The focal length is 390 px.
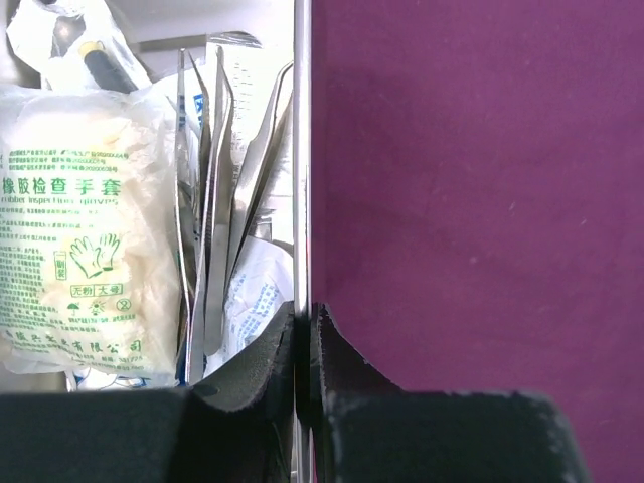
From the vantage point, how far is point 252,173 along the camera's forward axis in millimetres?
168

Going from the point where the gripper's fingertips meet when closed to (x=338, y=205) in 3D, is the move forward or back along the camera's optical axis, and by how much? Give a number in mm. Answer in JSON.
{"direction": "forward", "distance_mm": 105}

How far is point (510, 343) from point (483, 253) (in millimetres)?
62

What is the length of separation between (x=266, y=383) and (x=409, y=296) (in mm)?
189

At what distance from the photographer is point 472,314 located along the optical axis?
9.97 inches

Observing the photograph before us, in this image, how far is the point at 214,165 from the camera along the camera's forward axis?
169 millimetres

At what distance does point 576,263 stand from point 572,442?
252mm

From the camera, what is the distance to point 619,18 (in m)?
0.227

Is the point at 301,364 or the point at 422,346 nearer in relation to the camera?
the point at 301,364

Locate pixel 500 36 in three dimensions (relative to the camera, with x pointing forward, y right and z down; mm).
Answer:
(234, 104, -125)

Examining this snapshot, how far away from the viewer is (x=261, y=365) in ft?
0.289

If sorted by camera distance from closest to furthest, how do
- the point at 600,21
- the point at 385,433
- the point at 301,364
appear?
1. the point at 385,433
2. the point at 301,364
3. the point at 600,21

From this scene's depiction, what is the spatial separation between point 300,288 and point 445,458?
9.2 cm

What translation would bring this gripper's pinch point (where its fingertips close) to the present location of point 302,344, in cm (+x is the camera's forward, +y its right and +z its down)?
(-3.0, 0.0, 0.6)

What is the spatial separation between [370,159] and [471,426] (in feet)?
0.746

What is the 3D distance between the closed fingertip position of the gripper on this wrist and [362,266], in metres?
0.112

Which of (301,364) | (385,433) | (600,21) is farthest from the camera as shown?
(600,21)

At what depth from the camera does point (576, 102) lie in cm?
23.4

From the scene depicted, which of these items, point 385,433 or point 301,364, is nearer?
point 385,433

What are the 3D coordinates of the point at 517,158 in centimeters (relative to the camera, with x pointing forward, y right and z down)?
(24.1, 11.7, -5.3)

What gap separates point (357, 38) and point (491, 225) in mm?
143

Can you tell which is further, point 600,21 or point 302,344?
point 600,21

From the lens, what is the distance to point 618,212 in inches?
9.41

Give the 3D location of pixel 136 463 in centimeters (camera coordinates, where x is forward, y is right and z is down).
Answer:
(3.0, -1.5, 1.7)

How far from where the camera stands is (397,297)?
256mm

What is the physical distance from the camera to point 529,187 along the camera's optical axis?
0.242m

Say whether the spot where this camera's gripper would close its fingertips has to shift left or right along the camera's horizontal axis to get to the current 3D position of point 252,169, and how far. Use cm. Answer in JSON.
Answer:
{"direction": "left", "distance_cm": 2.5}
